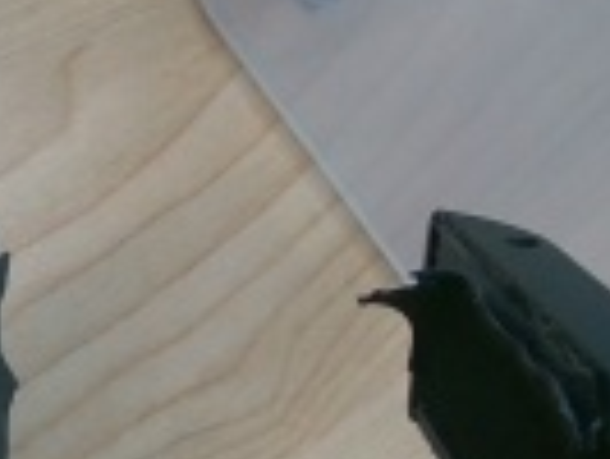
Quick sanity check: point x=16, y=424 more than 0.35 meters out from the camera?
no
